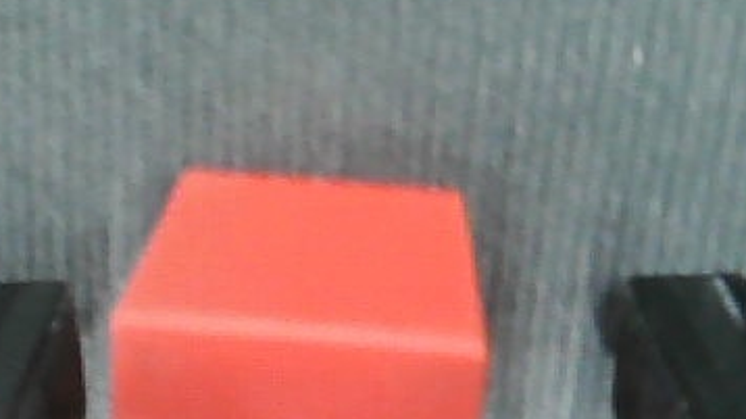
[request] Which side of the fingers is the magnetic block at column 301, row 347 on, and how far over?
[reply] 0.003 m left to line up with the magnetic block at column 301, row 347.
